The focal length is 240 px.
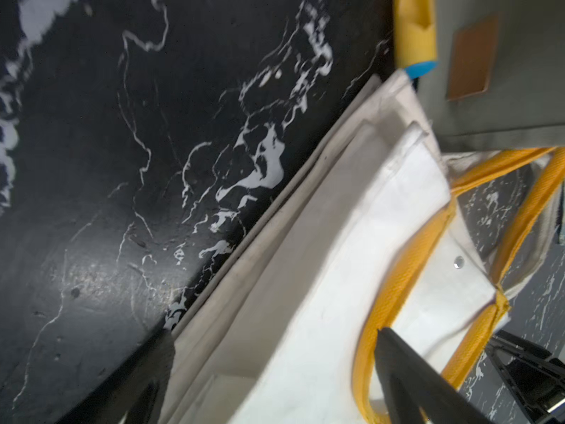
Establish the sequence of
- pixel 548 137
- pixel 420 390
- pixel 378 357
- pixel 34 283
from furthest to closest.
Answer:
pixel 548 137
pixel 34 283
pixel 378 357
pixel 420 390

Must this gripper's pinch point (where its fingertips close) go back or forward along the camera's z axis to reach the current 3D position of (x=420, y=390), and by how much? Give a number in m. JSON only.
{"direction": "back", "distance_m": 0.023}

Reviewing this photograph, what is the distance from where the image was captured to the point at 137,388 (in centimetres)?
6.8

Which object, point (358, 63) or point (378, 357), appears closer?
point (378, 357)

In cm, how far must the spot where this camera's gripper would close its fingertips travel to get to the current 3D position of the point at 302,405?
8.6

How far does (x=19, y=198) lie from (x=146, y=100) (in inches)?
2.98

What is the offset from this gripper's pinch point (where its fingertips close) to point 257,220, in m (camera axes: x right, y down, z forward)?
(-0.015, -0.043, 0.071)

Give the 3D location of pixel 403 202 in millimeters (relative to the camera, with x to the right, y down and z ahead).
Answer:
(73, -5, 146)

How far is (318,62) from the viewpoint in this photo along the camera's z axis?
0.520 feet

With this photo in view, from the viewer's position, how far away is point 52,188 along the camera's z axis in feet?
0.384

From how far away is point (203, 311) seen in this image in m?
0.158

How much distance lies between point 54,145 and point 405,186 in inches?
7.42

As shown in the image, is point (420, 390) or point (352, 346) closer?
point (420, 390)

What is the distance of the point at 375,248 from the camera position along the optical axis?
0.485 feet

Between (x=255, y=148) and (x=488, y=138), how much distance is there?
18.5 centimetres

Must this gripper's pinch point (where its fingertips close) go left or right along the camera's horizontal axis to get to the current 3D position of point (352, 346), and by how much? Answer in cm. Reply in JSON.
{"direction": "right", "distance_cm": 4.9}

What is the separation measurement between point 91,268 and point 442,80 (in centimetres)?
29.4

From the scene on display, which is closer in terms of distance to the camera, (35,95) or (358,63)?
(35,95)

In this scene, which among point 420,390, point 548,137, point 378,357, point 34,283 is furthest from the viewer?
point 548,137

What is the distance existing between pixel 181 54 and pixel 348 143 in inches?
4.43

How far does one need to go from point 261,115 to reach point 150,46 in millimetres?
67

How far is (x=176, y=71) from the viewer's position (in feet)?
0.416

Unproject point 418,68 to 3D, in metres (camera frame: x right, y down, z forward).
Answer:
(0.093, -0.092, 0.162)

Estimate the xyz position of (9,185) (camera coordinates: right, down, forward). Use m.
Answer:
(-0.132, -0.012, 0.110)

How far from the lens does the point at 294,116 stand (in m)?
0.160

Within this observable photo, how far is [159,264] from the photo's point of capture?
0.480ft

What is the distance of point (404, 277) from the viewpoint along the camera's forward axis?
0.159 metres
